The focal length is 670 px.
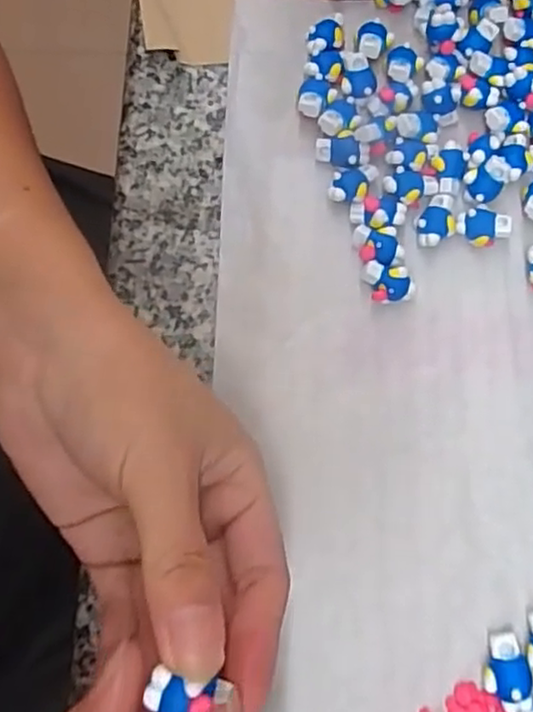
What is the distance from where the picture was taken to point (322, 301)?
10.42 inches

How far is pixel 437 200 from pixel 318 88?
6.8 cm

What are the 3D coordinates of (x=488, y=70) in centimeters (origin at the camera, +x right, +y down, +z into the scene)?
(9.3, -11.9, 25.4)

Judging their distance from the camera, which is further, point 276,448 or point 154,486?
point 276,448

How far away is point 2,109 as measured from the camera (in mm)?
277

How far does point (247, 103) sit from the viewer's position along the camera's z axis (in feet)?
0.899

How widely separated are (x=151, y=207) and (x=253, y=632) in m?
0.158

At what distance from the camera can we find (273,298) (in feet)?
0.877

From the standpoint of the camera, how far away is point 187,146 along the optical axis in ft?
0.924

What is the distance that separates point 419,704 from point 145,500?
12.4 centimetres

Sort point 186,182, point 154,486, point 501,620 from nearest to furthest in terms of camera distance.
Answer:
point 154,486, point 501,620, point 186,182

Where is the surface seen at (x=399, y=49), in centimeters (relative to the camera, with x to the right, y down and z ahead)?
(5.6, -12.9, 26.0)

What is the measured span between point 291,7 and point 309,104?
52 millimetres

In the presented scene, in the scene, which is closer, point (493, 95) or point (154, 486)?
point (154, 486)

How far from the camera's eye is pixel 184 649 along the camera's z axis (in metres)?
0.196

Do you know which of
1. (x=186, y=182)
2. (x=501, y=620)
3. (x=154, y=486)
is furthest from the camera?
(x=186, y=182)

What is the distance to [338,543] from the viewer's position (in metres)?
0.259

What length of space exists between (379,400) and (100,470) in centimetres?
10.3

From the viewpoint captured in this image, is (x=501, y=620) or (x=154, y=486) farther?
(x=501, y=620)

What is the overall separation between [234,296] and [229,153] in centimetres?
6.1

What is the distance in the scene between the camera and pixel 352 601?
10.12 inches

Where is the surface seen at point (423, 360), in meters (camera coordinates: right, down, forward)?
(0.061, 0.000, 0.261)

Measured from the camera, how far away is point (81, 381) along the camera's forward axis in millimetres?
217
